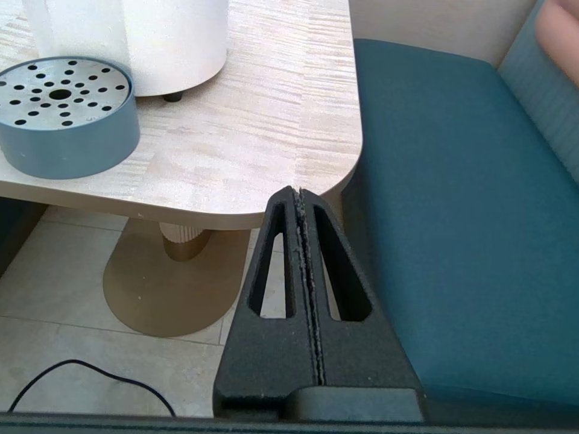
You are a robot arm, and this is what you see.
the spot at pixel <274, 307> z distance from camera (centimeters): 109
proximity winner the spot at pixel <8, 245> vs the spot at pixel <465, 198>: spot at pixel <465, 198>
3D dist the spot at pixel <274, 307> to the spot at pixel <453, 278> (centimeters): 53
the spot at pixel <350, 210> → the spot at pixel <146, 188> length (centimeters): 69
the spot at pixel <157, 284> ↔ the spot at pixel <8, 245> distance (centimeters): 42
